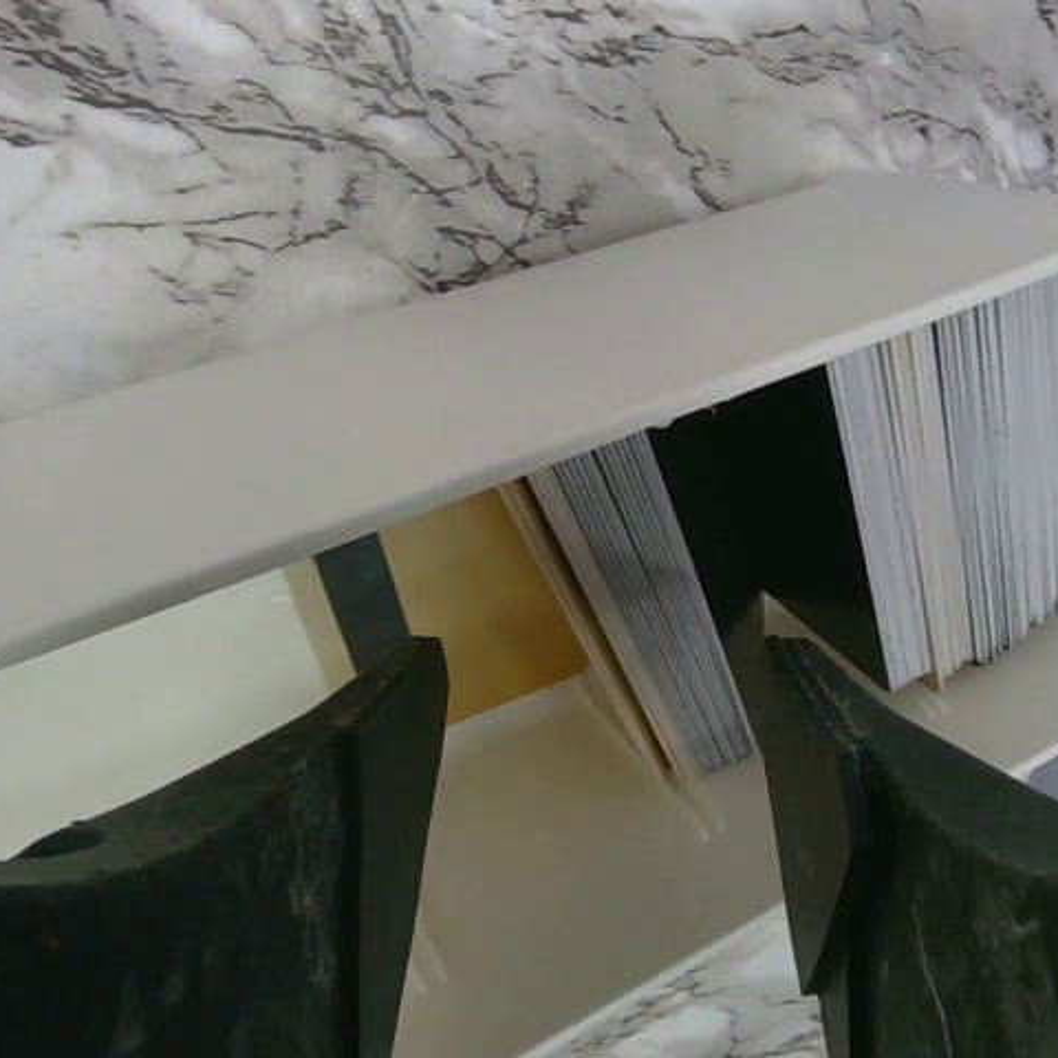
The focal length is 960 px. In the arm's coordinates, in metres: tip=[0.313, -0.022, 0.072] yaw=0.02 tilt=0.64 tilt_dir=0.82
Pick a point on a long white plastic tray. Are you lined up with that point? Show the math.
Long white plastic tray: at (481, 406)
Where the gripper would land if it went straight down: (499, 541)
Error right in the picture ≈ -0.017 m
Error up in the picture ≈ 0.042 m
Picture right, in the arm's axes = (cos(yaw), sin(yaw)) = (cos(0.02), sin(0.02)) = (1.000, 0.020)
Picture up, in the arm's axes = (-sin(yaw), cos(yaw)) = (-0.020, 1.000)
Move = error right × picture right + error up × picture up = -0.017 × (1.000, 0.020) + 0.042 × (-0.020, 1.000) = (-0.018, 0.042) m
New position = tip + move = (0.313, -0.022) + (-0.018, 0.042) = (0.295, 0.020) m
Length of the move = √((-0.018)² + 0.042²) = 0.046 m
Lined up (within 0.02 m)? 0.046 ≥ 0.02, so no
